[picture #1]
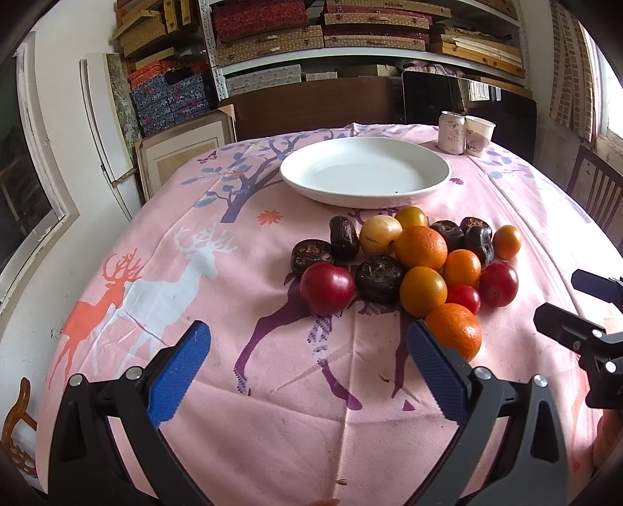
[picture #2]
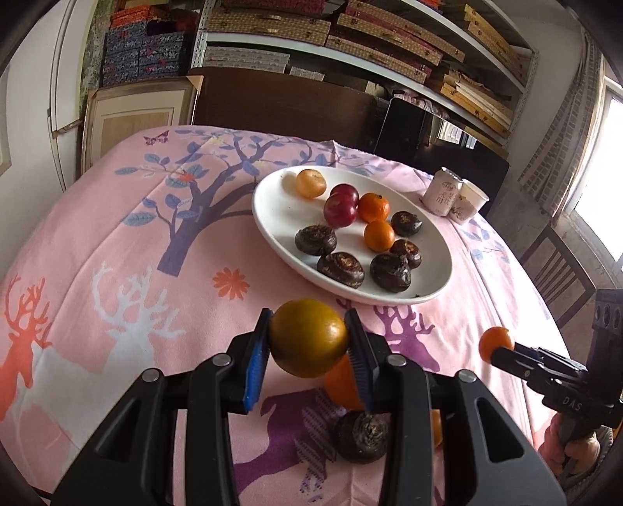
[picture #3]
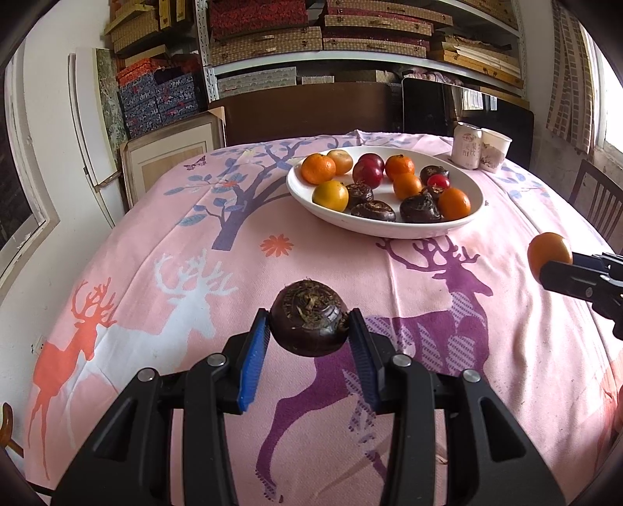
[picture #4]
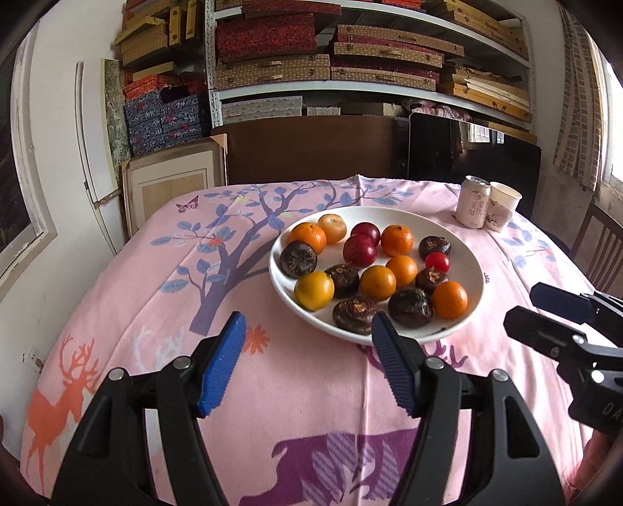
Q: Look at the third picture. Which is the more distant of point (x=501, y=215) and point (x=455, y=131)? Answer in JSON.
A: {"answer": "point (x=455, y=131)"}
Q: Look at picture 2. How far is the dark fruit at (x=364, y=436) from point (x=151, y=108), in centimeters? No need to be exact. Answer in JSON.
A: {"answer_cm": 125}
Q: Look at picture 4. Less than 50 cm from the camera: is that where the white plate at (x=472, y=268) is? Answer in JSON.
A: {"answer": true}
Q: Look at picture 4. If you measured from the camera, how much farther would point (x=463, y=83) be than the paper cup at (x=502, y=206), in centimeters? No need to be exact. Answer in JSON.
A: {"answer_cm": 45}
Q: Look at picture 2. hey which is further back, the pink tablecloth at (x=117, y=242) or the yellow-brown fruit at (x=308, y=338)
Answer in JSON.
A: {"answer": "pink tablecloth"}
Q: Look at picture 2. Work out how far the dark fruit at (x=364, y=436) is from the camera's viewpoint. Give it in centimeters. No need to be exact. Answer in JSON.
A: {"answer_cm": 12}
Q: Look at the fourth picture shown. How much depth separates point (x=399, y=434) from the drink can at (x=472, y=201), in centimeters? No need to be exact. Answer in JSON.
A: {"answer_cm": 22}
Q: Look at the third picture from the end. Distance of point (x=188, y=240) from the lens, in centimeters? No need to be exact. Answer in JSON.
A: {"answer_cm": 22}
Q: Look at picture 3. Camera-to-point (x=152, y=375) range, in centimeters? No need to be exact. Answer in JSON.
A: {"answer_cm": 6}
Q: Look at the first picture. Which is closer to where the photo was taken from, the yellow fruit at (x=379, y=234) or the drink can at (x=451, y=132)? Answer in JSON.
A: {"answer": "yellow fruit"}
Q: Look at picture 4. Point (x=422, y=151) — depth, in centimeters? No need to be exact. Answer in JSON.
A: {"answer_cm": 93}
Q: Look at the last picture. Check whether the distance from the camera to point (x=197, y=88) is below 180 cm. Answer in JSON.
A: {"answer": true}
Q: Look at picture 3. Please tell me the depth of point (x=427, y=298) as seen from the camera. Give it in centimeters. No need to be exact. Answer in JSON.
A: {"answer_cm": 17}
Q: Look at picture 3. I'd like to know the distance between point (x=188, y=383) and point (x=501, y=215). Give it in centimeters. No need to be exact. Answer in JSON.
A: {"answer_cm": 38}
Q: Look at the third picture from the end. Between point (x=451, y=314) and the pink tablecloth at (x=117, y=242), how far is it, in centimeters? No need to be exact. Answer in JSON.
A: {"answer_cm": 39}
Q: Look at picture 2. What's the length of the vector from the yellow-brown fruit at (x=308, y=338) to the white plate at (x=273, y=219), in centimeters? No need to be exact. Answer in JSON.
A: {"answer_cm": 19}
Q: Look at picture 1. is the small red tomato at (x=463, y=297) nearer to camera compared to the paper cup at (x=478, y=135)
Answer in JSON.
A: {"answer": true}
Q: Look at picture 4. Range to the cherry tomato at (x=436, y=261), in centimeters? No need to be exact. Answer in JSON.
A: {"answer_cm": 26}
